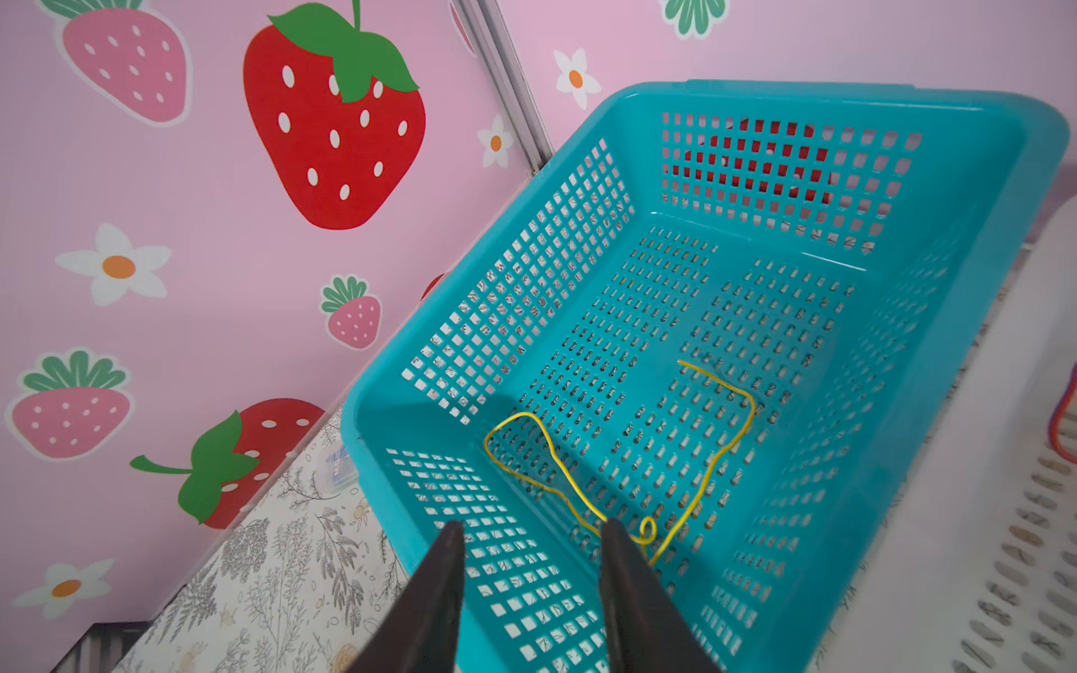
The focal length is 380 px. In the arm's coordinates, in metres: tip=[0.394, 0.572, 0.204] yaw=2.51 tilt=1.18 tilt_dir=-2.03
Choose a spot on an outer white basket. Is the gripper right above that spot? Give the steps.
Outer white basket: pixel (966, 592)
Going straight down, the gripper lands at: (643, 603)
Gap right in the picture ≈ 0.148 m
Gap up in the picture ≈ -0.002 m
Picture right, in the arm's axes = (cos(yaw), sin(yaw)) = (cos(2.51), sin(2.51)) = (-0.807, 0.590)
Picture up, in the arm's axes = (-sin(yaw), cos(yaw)) = (-0.590, -0.807)
Move = gap right × picture right + gap up × picture up = 0.148 × (-0.807, 0.590) + (-0.002) × (-0.590, -0.807) = (-0.118, 0.089) m
New position = tip + move = (0.394, 0.572) + (-0.118, 0.089) = (0.276, 0.661) m
Length of the move = √((-0.118)² + 0.089²) = 0.148 m
Lined up (within 0.02 m)? 0.148 ≥ 0.02, so no
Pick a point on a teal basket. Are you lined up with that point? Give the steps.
Teal basket: pixel (783, 234)
Going straight down, the gripper lands at: (643, 603)
Gap right in the picture ≈ 0.154 m
Gap up in the picture ≈ 0.218 m
Picture right, in the arm's axes = (cos(yaw), sin(yaw)) = (cos(2.51), sin(2.51)) = (-0.807, 0.590)
Picture up, in the arm's axes = (-sin(yaw), cos(yaw)) = (-0.590, -0.807)
Move = gap right × picture right + gap up × picture up = 0.154 × (-0.807, 0.590) + 0.218 × (-0.590, -0.807) = (-0.253, -0.085) m
New position = tip + move = (0.394, 0.572) + (-0.253, -0.085) = (0.141, 0.487) m
Length of the move = √((-0.253)² + (-0.085)²) = 0.267 m
Lined up (within 0.02 m)? 0.267 ≥ 0.02, so no
